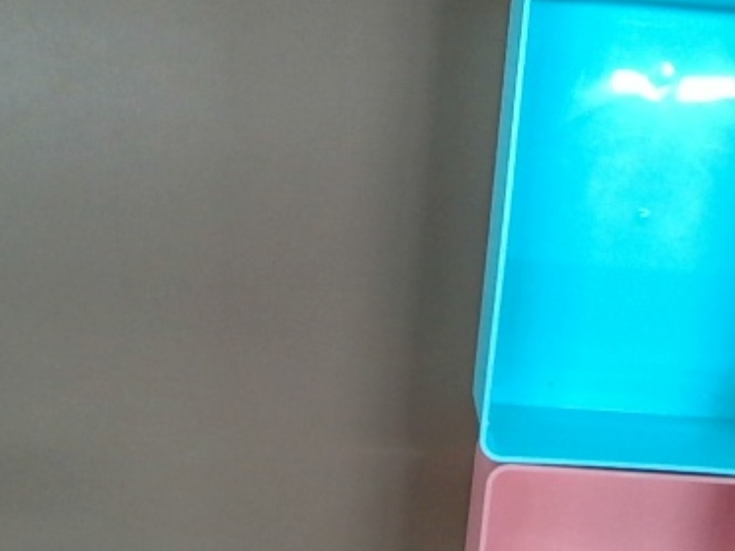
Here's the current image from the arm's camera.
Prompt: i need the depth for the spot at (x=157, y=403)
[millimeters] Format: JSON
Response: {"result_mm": 575}

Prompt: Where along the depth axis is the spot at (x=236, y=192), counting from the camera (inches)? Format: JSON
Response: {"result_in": 22.0}

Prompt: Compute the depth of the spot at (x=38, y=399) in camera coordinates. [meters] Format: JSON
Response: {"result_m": 0.574}

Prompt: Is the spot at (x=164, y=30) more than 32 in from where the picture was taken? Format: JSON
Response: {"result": false}

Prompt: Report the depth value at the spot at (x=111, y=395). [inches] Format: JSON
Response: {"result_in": 22.6}

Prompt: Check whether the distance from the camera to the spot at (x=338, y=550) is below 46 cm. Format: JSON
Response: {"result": false}

